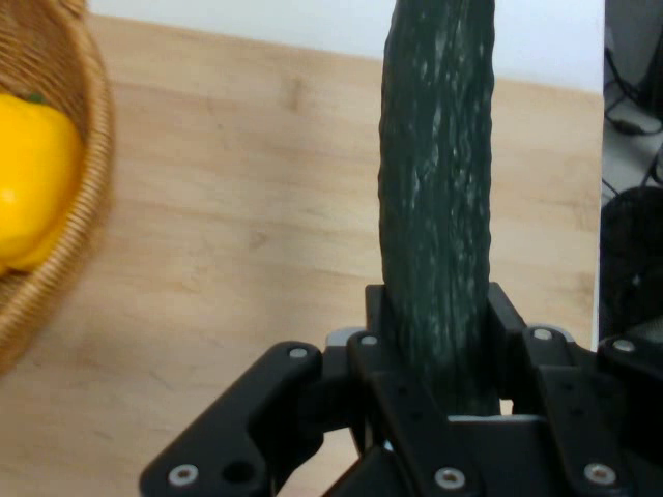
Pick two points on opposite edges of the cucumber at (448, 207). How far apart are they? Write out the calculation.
True size ~ 3.1 cm
Edges: (379, 207), (489, 207)
Size in pixels = 489 - 379 = 110 px
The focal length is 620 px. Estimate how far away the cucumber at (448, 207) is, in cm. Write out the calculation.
Distance = focal length * true size / size in pixels = 620 * 3.1 / 110 = 17.5 cm
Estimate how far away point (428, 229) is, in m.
0.171
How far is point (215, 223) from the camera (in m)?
0.358
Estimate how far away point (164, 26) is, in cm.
40.2
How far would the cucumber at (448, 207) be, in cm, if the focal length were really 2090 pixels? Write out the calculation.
Distance = focal length * true size / size in pixels = 2090 * 3.1 / 110 = 58.9 cm
